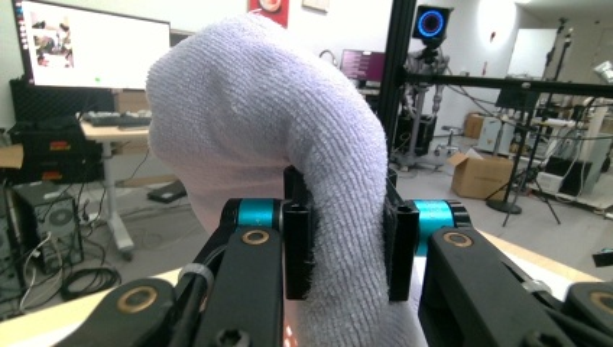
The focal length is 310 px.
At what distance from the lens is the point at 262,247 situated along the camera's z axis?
0.067 m

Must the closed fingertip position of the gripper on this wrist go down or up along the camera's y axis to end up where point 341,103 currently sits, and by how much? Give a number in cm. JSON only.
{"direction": "up", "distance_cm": 2.6}

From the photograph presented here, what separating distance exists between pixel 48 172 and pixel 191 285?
2858 mm

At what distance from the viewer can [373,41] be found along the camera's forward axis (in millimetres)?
3920

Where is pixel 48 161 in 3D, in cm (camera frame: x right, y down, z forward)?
(-184.8, -8.0, 223.1)

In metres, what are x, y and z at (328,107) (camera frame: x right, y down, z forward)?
(0.006, -0.018, 0.086)

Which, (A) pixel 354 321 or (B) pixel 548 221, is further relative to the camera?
(B) pixel 548 221

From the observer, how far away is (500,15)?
449.6 cm

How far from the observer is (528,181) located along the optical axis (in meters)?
2.955

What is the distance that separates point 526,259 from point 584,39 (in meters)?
5.228

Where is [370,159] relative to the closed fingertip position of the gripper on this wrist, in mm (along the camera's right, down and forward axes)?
(7, -10, -27)

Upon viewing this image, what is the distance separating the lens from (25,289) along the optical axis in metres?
1.271

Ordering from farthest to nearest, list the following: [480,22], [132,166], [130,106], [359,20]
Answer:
1. [480,22]
2. [359,20]
3. [130,106]
4. [132,166]

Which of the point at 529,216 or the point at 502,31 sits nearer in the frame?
the point at 529,216

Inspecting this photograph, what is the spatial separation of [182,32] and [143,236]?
1832 mm

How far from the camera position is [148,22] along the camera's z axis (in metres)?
1.557

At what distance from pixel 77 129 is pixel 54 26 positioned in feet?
3.720

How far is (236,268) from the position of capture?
0.061 meters

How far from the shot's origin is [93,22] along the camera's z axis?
1.436 metres

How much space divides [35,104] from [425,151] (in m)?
4.041

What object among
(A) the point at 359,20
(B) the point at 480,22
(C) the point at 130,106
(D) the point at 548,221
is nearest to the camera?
(C) the point at 130,106

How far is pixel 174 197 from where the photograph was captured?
2193 millimetres

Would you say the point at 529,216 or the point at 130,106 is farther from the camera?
the point at 529,216

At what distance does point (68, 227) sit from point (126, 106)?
95.6 cm

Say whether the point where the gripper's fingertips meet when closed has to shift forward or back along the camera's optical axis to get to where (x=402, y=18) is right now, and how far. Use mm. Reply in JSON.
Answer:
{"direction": "forward", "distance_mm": 1331}

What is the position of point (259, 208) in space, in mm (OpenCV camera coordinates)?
(-12, 10, 83)

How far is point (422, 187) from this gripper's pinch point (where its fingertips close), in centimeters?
309.7
